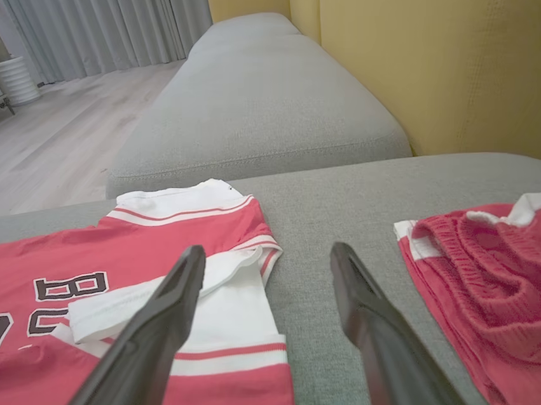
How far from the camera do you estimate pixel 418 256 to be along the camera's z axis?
0.225m

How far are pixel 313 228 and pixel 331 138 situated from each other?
284 mm

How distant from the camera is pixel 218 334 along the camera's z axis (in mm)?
175

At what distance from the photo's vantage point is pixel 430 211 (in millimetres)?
284

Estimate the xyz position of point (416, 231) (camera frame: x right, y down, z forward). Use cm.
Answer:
(10.6, 2.1, 22.9)

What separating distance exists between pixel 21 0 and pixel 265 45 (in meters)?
3.362

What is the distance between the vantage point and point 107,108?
7.296 ft

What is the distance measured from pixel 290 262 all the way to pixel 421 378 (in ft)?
0.611

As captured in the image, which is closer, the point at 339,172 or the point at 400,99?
the point at 339,172

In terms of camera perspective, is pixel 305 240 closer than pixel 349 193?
Yes

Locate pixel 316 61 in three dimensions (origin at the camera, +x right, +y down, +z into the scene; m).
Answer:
(0.125, -0.381, 0.879)

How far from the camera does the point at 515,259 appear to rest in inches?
7.51

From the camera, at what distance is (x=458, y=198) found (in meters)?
0.301

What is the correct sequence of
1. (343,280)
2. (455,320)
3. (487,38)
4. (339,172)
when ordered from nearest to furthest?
(343,280)
(455,320)
(339,172)
(487,38)

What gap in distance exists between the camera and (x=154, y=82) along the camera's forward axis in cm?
270.7

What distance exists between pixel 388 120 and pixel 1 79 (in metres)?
3.155

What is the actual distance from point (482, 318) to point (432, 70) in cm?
46.0

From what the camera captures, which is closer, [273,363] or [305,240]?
[273,363]

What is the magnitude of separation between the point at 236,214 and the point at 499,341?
0.702 feet

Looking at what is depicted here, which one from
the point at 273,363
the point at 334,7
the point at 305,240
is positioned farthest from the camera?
the point at 334,7

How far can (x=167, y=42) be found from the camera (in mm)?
3317

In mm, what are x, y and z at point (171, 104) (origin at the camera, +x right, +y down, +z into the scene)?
(-229, -226, 736)

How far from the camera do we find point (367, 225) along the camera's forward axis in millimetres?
275
